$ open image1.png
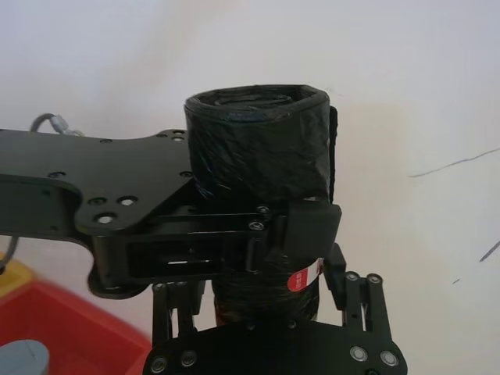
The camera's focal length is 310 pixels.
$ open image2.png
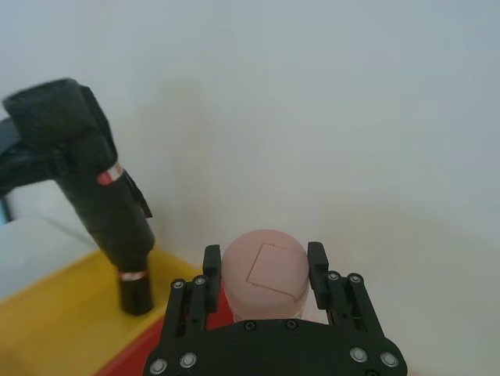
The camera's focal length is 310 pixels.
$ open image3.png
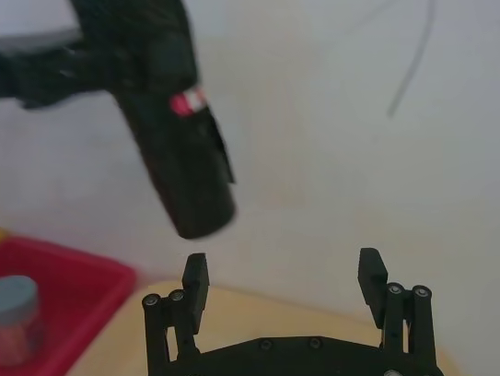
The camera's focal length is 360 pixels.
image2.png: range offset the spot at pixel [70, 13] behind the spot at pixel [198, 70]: 88 millimetres
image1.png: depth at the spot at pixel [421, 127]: 190 millimetres
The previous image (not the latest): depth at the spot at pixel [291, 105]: 288 millimetres
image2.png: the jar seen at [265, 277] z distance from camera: 162 millimetres
